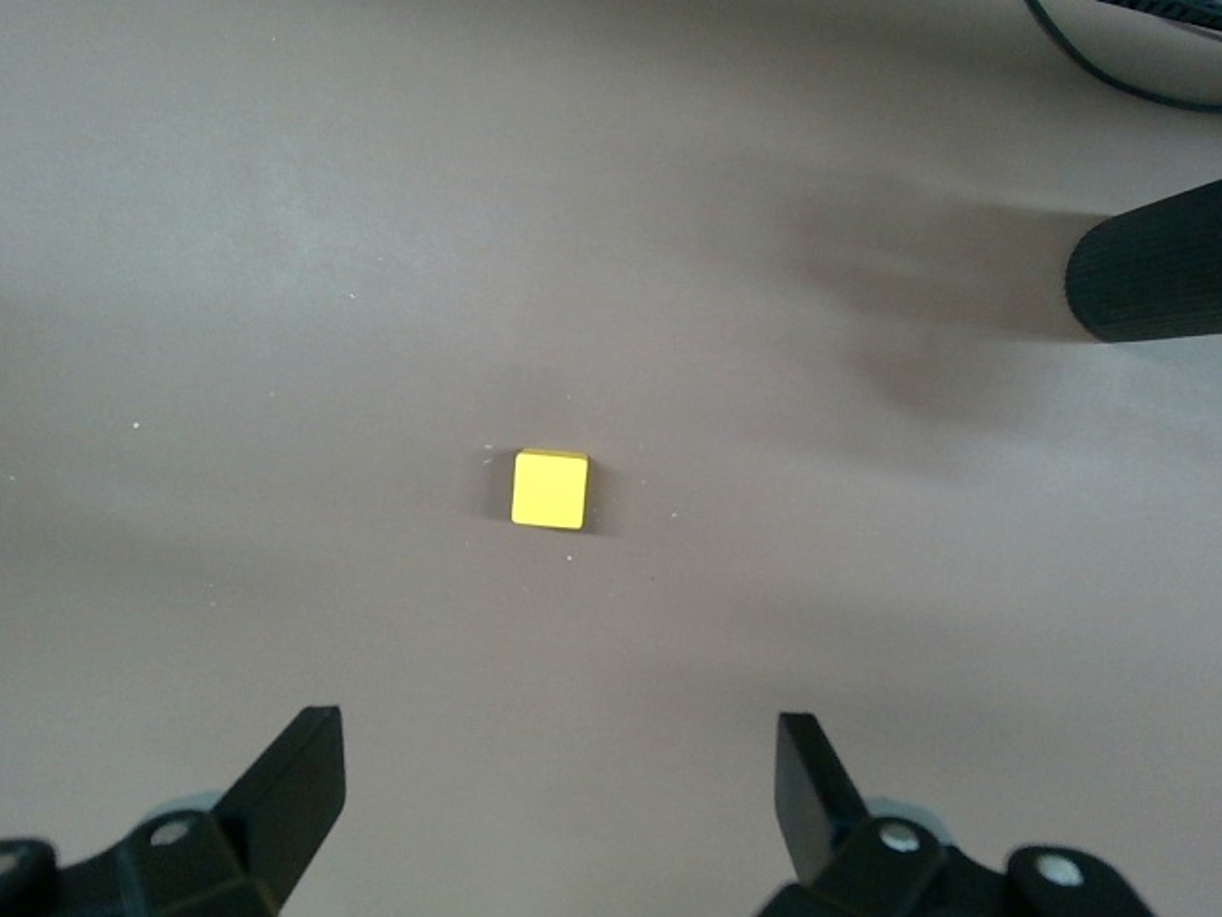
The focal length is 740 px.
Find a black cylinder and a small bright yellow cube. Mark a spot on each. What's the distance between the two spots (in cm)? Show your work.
Black cylinder: pixel (1142, 276), depth ≈ 46.8 cm
Small bright yellow cube: pixel (548, 478), depth ≈ 51.6 cm
Offset across the image ≈ 40.6 cm
Depth offset = 51.6 - 46.8 = 4.8 cm
Total distance = √(offset across the image² + depth offset²) = √(40.6² + 4.8²) = 40.9 cm
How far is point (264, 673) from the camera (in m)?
0.575
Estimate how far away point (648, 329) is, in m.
0.556
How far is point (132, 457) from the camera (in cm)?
55.5
